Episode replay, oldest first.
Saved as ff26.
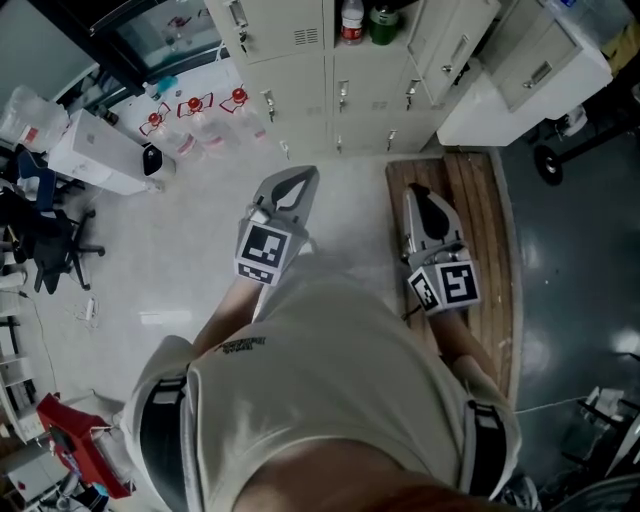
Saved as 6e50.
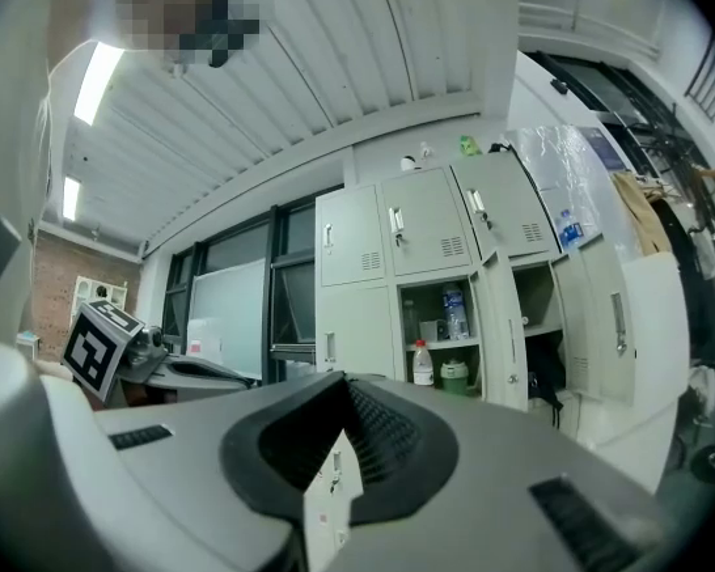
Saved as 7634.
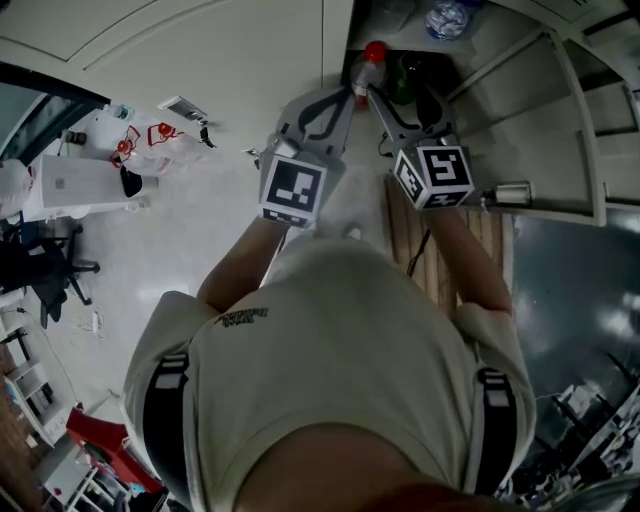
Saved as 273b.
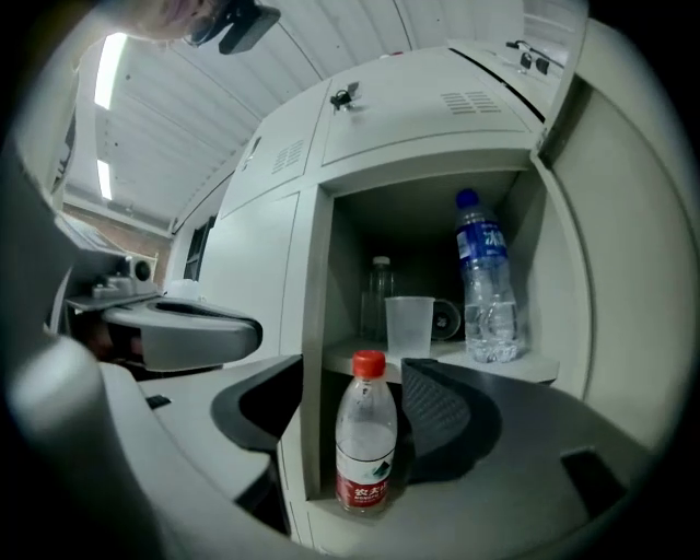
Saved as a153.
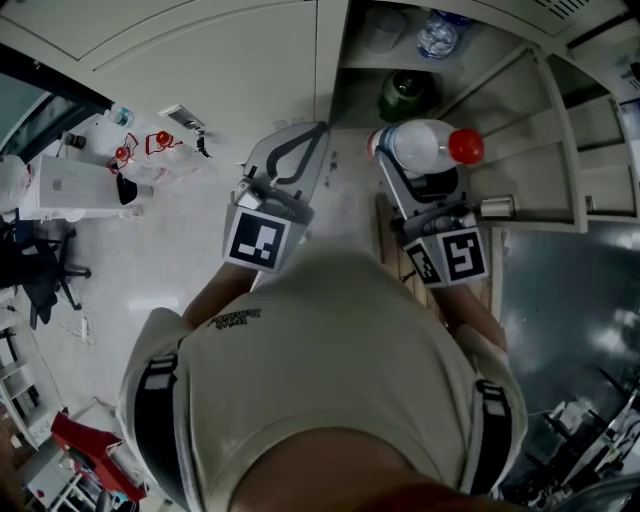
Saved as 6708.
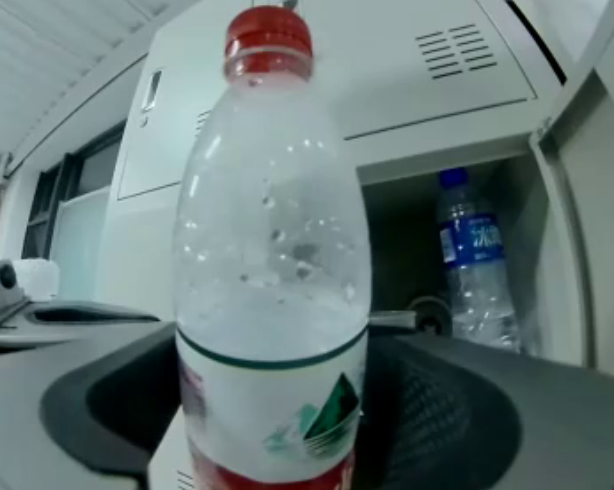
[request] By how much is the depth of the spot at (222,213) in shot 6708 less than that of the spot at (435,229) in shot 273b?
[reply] 9.6 inches
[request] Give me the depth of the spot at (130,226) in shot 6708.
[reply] 13.2 inches
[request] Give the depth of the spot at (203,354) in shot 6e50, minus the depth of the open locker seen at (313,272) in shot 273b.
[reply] 40.0 inches
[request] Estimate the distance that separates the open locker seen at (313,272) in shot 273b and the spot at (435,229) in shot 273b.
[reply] 10.4 inches
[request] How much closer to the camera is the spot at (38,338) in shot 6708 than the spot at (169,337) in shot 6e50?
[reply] 92.4 inches
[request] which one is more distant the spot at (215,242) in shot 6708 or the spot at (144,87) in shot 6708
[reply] the spot at (144,87) in shot 6708
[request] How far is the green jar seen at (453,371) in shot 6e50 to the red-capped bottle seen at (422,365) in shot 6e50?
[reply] 3.9 inches
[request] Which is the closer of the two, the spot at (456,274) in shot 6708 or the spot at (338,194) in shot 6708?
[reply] the spot at (338,194) in shot 6708
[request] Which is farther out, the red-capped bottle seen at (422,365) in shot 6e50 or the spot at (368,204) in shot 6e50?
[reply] the spot at (368,204) in shot 6e50
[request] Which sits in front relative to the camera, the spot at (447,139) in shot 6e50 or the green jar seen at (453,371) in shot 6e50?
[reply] the green jar seen at (453,371) in shot 6e50
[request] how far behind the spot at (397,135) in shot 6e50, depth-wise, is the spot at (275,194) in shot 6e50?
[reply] 19.5 inches
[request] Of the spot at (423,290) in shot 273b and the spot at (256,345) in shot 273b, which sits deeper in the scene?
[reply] the spot at (423,290) in shot 273b
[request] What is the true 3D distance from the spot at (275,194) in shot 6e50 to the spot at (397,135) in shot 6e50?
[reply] 51.1 inches
